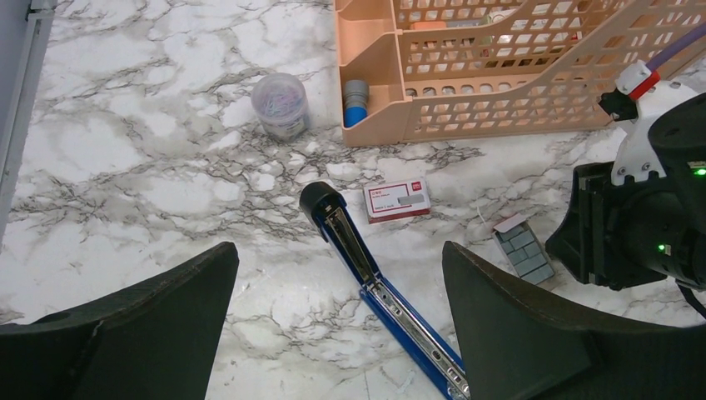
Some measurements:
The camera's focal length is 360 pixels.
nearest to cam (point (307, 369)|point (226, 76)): point (307, 369)
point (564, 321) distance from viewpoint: 69 millimetres
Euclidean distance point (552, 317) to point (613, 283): 264 millimetres
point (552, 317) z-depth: 73 millimetres
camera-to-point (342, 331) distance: 365 millimetres
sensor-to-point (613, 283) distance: 279 millimetres
